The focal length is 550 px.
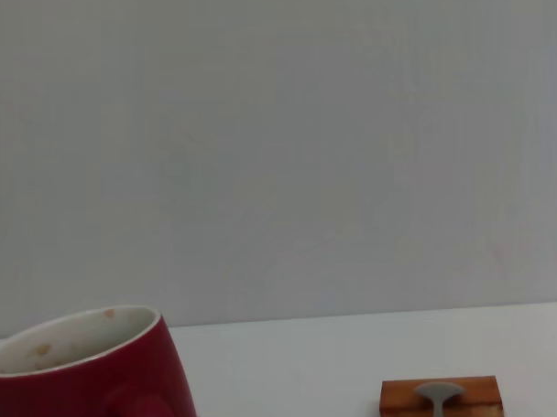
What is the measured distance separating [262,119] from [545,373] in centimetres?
26.8

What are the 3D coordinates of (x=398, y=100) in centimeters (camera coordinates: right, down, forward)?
(9.3, -8.3, 42.7)

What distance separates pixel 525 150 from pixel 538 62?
0.064 m

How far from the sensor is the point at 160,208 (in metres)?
0.481

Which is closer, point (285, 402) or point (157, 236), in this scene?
point (285, 402)

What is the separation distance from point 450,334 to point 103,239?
30.2 cm

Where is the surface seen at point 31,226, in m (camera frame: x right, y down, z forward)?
(-0.221, 0.016, 0.504)

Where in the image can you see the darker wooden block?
(478,413)

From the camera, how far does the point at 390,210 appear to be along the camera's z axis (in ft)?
1.476

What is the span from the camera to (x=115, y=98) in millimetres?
460

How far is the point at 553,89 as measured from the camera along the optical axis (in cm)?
40.8

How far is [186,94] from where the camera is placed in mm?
450

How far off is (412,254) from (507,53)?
0.169m

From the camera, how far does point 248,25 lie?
16.87 inches

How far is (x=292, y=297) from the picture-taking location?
483 mm

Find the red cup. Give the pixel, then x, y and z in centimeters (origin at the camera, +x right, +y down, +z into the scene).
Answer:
(85,376), at (-7.7, 6.7, 22.5)

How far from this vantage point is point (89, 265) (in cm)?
50.7

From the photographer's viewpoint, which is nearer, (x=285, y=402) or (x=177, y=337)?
(x=285, y=402)
